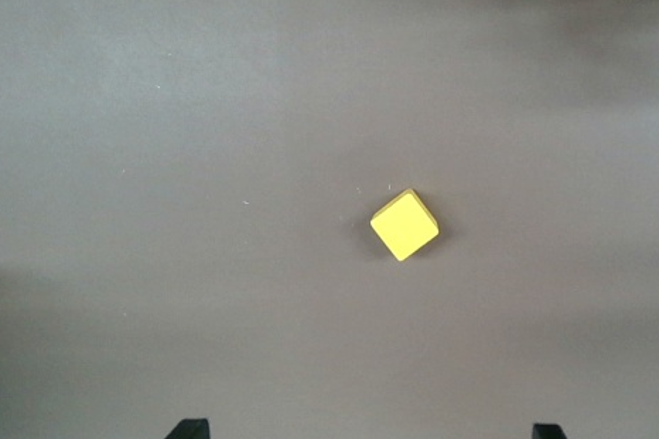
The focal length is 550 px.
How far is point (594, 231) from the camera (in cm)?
57.7
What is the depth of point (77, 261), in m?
0.591
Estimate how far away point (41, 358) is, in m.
0.614
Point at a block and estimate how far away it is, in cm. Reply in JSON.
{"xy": [405, 223], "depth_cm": 52.7}
